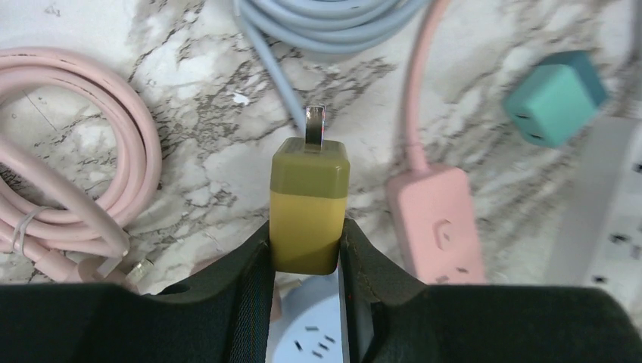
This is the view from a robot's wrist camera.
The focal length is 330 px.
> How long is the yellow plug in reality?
~6.1 centimetres
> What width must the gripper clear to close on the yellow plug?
~2.6 centimetres
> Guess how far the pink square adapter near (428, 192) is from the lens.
~18.8 centimetres
